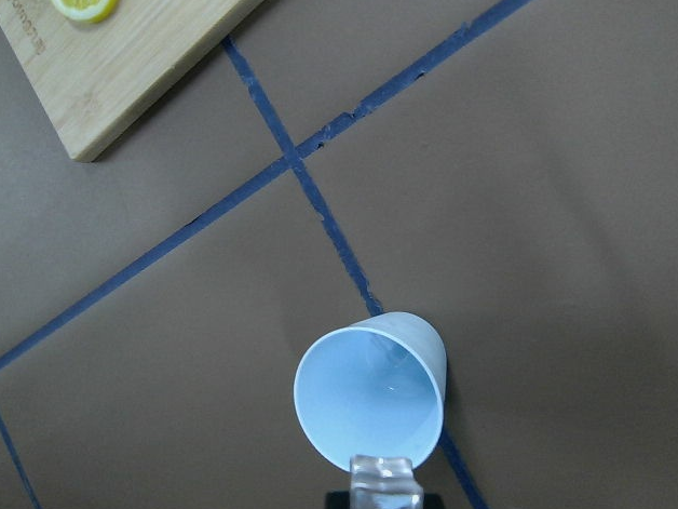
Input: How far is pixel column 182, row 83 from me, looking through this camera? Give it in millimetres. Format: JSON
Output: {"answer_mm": 362}
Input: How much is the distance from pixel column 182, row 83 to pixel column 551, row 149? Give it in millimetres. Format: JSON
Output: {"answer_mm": 254}
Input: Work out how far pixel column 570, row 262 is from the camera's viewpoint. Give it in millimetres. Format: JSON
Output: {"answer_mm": 282}
